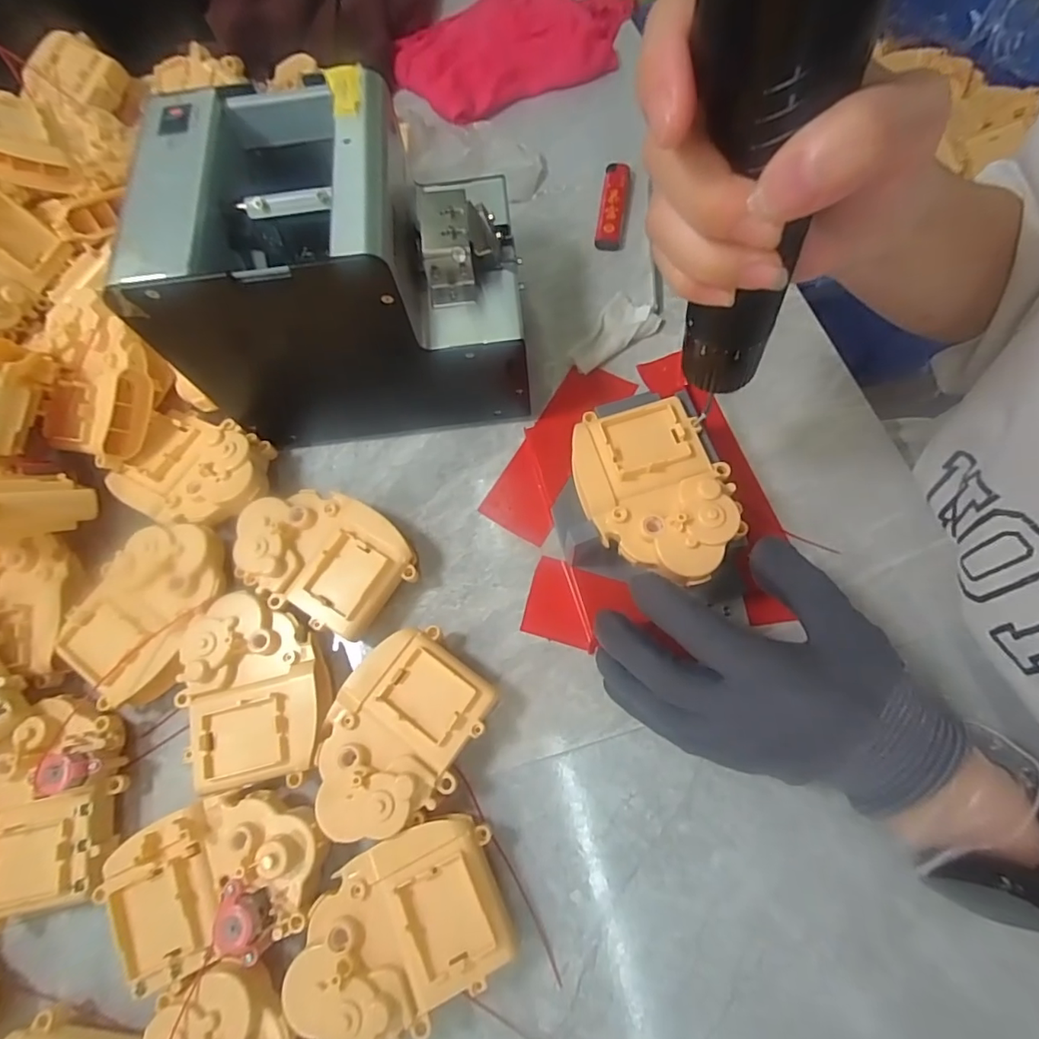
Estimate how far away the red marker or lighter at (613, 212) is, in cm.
40.6
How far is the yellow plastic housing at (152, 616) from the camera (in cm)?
29.9
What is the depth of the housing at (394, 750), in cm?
27.5
